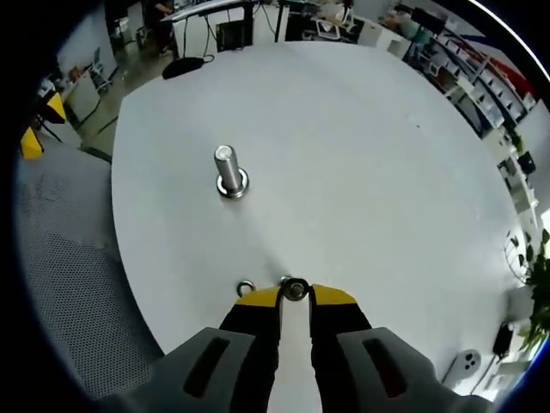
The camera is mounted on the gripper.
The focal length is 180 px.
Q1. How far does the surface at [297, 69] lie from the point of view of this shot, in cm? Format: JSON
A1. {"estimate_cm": 33}

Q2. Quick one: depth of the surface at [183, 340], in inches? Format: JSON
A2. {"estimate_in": 5}

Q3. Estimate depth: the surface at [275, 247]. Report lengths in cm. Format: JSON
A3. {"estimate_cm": 18}

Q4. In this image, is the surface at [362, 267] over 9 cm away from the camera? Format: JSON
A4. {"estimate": true}

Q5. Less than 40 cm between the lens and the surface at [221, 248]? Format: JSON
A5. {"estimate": true}

